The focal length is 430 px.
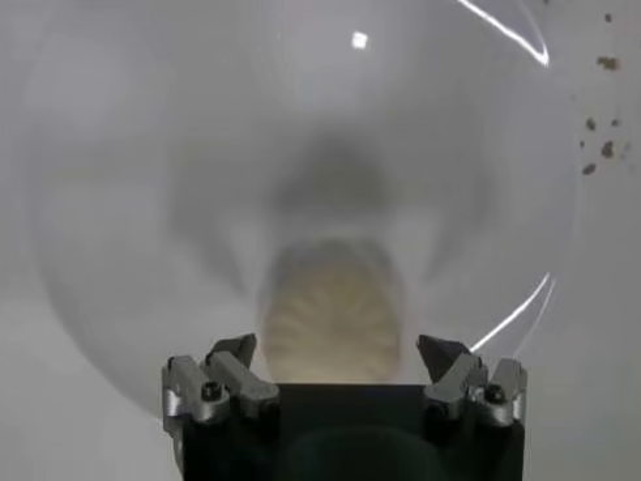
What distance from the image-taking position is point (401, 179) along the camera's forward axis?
26.8 centimetres

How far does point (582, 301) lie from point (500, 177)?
10.2 centimetres

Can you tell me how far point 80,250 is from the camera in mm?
247

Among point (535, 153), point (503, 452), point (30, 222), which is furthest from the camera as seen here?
point (535, 153)

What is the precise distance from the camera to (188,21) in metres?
0.25

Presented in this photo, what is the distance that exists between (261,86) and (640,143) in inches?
9.96

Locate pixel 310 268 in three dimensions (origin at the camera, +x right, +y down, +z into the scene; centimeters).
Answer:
(-0.7, 1.7, 26.4)

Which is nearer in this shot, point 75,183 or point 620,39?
point 75,183

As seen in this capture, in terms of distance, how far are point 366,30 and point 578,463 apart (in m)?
0.31

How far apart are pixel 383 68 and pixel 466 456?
216mm

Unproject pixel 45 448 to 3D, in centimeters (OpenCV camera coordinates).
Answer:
(-16.5, 12.5, 25.2)

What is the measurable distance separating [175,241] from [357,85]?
0.474 ft

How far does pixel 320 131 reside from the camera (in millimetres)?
262

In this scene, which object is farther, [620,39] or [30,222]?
[620,39]

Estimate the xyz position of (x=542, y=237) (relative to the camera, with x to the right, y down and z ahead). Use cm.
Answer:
(14.5, -0.2, 27.8)

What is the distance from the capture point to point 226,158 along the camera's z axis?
10.08 inches

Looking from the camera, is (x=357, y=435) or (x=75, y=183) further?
(x=75, y=183)

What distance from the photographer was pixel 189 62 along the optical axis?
0.820ft

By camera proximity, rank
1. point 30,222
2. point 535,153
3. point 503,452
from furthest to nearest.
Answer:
point 535,153 → point 30,222 → point 503,452

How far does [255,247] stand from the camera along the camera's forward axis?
260 millimetres

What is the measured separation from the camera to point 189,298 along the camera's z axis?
0.847 ft

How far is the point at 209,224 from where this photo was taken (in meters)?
0.26

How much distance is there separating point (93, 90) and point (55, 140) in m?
0.04
